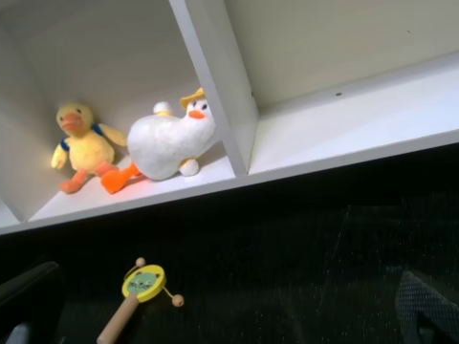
Question: Which way should the end effector shift to line up with the wooden handle near (114, 328), left or right?
Answer: left

Question: In the end effector's frame, what's the up/down move from the current aim to the wooden handle near (114, 328), in metres? Just the number. Use signs: + is up.
Answer: -0.202

Question: Left or right: where is the white goose plush near (169, 139) relative to the jaws?
Answer: left

Question: In the tool frame, what's the up-or-down component of the offset to the small rattle drum near (143, 278) from the tool axis, in metres? Just the number. Count up as positive.
Answer: -0.203

Question: The gripper tips — how far from the yellow duck plush near (86, 146), in metres? Just the number.
Answer: 0.412

